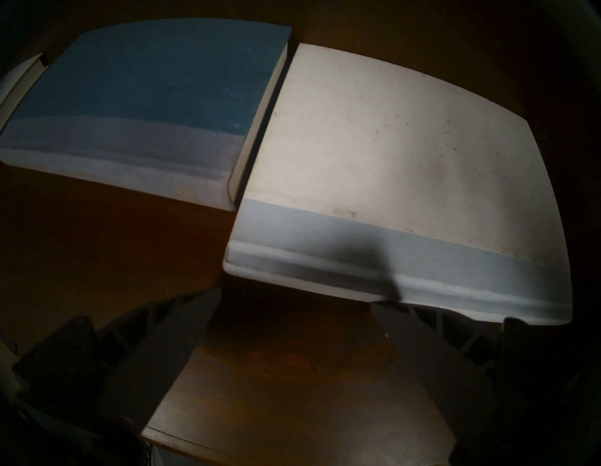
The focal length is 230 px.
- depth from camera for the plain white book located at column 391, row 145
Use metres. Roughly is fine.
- 0.14 metres
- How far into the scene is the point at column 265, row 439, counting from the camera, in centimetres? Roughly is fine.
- 10 centimetres
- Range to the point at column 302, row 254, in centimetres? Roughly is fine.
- 11 centimetres
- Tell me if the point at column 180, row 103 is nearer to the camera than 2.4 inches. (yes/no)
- no
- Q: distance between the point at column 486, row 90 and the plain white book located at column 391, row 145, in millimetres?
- 143 millimetres
